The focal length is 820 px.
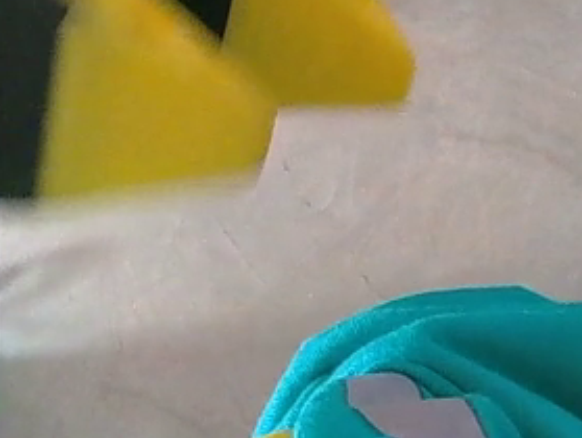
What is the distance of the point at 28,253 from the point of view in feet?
1.84

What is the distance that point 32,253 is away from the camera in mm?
560

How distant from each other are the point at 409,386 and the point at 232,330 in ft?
1.20

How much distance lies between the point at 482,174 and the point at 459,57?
0.330ft

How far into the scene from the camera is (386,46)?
0.21 m

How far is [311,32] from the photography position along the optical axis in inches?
8.53

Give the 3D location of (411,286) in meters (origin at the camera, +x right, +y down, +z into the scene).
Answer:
(0.062, 0.034, 0.418)

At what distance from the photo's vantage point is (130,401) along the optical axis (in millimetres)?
448

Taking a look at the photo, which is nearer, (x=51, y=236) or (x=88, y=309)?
(x=88, y=309)

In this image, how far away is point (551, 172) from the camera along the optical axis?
1.397ft

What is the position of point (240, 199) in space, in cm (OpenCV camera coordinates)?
(-3.1, -1.3, 51.0)

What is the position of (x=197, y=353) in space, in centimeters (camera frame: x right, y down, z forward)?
(-5.0, 7.2, 44.9)

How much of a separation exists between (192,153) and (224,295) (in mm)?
332

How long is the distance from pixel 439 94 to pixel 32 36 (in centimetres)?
39.1

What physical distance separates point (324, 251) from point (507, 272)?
0.10 meters

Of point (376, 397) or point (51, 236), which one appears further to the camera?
point (51, 236)

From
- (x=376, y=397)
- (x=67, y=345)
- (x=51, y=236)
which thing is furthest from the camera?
(x=51, y=236)

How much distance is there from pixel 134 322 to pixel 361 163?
162 millimetres

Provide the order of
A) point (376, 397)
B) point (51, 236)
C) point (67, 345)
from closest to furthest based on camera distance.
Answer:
1. point (376, 397)
2. point (67, 345)
3. point (51, 236)

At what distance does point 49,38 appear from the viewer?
128mm

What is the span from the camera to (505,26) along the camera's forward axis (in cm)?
50.9

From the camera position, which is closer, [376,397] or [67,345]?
[376,397]

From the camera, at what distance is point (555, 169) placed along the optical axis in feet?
1.39
